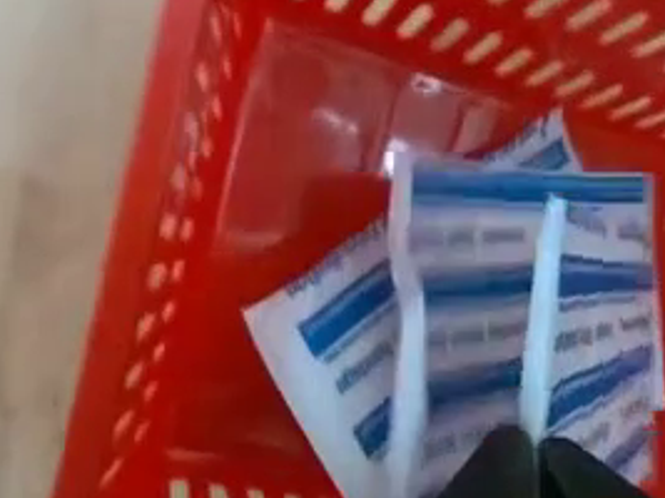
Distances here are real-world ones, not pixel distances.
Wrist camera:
Judging from the image, how far is the spot at 222,148 from the spot at 342,125? No need to be exact.
Answer:
1 inch
What's the straight distance from the spot at 394,61 over to the spot at 616,100? No need to be exact.
Answer:
2 inches
Measure the spot at 300,451 to the spot at 347,23, straight line.
Options: 3 inches | 10 inches | 7 inches | 5 inches
Answer:
3 inches
Depth estimate for the spot at 394,61, please.
Options: 4 inches | 6 inches
Answer:
6 inches
Guess how far the spot at 342,125 is from the lens.
Options: 6 inches | 9 inches | 4 inches
Answer:
6 inches
I want to know how far the spot at 207,297 is from the camera.
Options: 4 inches | 10 inches | 6 inches
Answer:
6 inches
Tell me if the spot at 616,100 is nearer to the camera than 4 inches.
Options: No | Yes
Answer:
No
